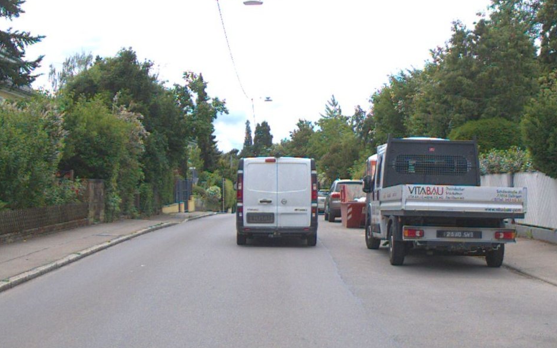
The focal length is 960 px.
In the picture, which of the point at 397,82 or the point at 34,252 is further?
the point at 397,82

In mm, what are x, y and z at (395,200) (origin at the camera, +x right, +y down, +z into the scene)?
(2133, 463, 17403)

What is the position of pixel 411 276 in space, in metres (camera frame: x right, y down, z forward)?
(2.04, 1.51, 14.69)

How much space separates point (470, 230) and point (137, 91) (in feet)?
100

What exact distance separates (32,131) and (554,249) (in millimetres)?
12662

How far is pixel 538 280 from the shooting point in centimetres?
1446

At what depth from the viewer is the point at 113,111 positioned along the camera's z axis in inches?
1432

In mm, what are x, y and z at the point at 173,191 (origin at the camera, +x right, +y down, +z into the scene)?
(-6072, 990, 55399)

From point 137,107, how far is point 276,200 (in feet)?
79.8

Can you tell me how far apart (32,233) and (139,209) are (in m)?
16.9

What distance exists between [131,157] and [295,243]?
52.1ft

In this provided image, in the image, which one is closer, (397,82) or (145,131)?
(145,131)

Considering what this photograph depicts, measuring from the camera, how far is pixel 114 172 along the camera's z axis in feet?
109

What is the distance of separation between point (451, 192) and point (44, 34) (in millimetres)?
18259

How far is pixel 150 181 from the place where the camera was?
4390cm

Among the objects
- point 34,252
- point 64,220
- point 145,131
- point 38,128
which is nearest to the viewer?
point 34,252

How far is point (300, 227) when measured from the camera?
20.7 meters

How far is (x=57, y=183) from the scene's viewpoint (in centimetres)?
2695

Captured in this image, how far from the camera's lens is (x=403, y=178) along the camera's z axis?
19242 millimetres

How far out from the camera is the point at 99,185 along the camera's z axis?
105 feet

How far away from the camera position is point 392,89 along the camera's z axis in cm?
4220

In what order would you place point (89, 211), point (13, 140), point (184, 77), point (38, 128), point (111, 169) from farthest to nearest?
point (184, 77) > point (111, 169) > point (89, 211) > point (38, 128) > point (13, 140)

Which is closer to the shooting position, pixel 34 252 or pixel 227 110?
pixel 34 252
